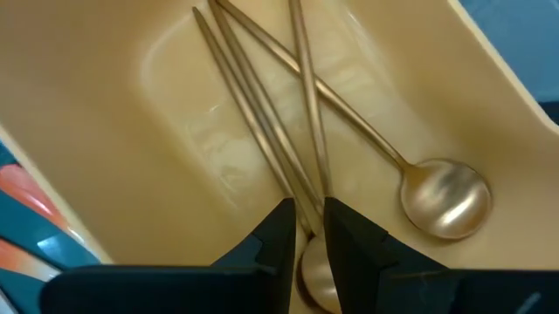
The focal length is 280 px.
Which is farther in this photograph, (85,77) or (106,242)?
(85,77)

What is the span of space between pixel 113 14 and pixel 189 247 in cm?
10.7

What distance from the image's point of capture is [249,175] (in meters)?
0.151

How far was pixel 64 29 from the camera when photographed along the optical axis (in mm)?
108

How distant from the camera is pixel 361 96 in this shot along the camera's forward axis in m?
0.147

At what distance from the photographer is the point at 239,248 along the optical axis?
0.066 meters

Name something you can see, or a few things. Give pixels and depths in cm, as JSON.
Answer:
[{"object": "gold spoon", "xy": [319, 275], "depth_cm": 13.6}]

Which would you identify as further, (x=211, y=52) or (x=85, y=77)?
(x=211, y=52)

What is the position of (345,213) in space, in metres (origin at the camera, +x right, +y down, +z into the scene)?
(0.020, 0.017, 0.090)

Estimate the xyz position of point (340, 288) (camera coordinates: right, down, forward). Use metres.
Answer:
(0.017, 0.039, 0.084)

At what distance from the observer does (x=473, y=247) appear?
13.6cm

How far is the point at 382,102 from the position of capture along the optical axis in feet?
0.482

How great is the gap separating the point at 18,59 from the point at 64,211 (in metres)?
0.058

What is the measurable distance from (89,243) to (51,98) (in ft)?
0.189

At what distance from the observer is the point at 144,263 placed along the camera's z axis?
0.090 m

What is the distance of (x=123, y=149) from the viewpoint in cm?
11.6

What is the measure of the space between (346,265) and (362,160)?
0.265 feet

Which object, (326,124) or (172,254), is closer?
(172,254)
